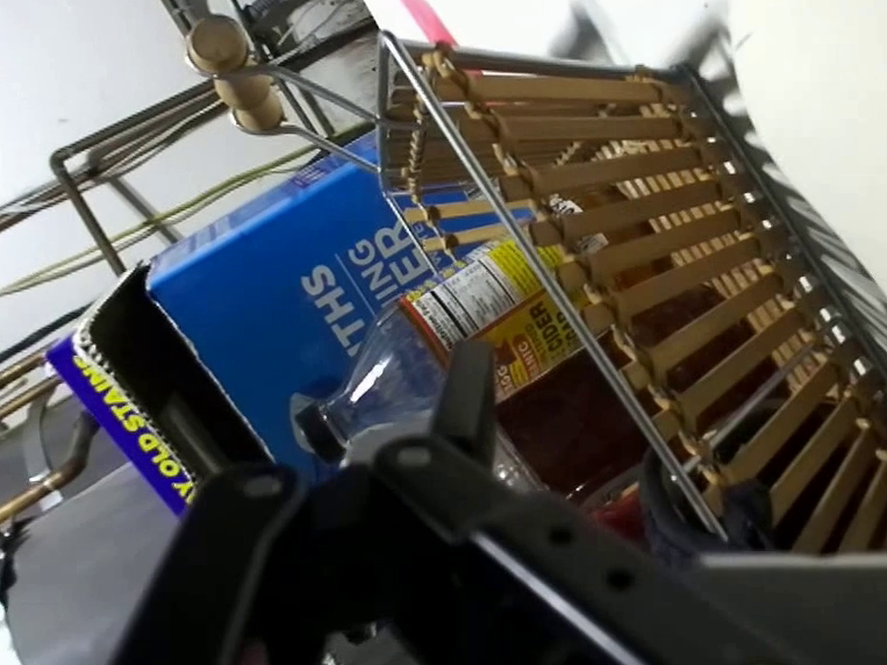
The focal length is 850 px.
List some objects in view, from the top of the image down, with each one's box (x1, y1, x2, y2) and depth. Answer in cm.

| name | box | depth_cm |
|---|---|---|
| blue cardboard box | [145, 157, 430, 479] | 55.0 |
| clear plastic bottle | [292, 306, 541, 491] | 40.9 |
| purple box | [47, 336, 196, 515] | 52.2 |

